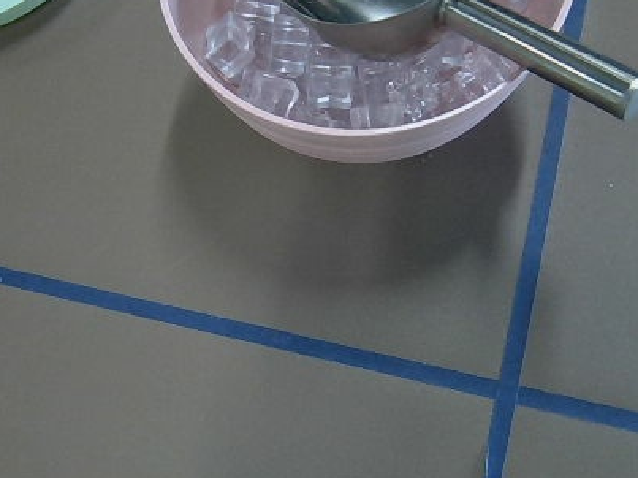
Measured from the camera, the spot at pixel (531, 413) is 37.0 centimeters away.
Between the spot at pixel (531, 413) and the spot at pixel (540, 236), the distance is 9.6 centimeters.
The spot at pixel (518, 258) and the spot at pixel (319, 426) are 14.0 centimeters apart.
